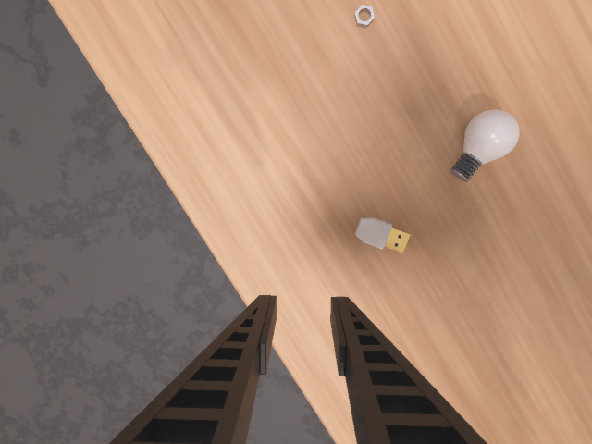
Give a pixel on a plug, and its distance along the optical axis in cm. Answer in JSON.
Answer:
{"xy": [381, 234], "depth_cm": 22.0}

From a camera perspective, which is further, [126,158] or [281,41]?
[126,158]

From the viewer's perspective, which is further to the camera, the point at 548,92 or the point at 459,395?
the point at 459,395

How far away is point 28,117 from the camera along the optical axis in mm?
1123

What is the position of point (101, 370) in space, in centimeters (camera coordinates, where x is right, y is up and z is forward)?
(-62.7, -47.8, 122.1)

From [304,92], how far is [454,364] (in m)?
0.190

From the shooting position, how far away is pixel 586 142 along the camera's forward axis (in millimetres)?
214

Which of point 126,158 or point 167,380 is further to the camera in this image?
point 167,380

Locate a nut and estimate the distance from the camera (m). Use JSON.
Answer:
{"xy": [366, 10], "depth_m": 0.210}

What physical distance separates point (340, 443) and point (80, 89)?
1.199 m

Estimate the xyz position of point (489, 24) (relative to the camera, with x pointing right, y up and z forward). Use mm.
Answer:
(107, 109, 209)

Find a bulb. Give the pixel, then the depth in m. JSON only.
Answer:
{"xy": [486, 141], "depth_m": 0.195}

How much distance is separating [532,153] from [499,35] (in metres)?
0.068

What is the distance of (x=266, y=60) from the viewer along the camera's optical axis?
21.9 cm

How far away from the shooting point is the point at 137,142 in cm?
111.3

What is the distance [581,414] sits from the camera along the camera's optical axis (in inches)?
9.30

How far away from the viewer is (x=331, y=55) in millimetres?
216

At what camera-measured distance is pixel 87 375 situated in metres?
1.226

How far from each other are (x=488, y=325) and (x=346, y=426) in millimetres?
112

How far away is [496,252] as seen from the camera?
0.741 feet
